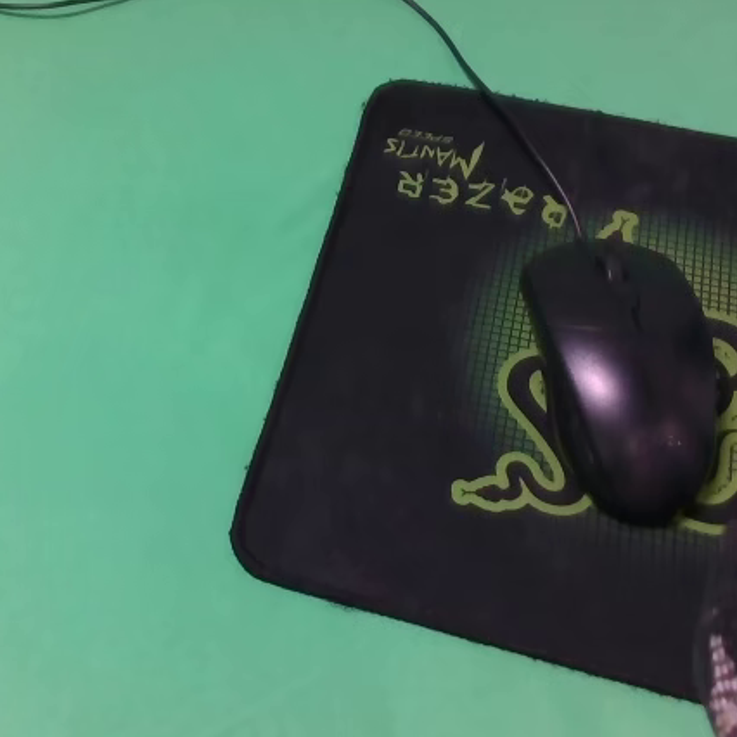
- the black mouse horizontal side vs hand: right
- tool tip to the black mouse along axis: 24.7cm
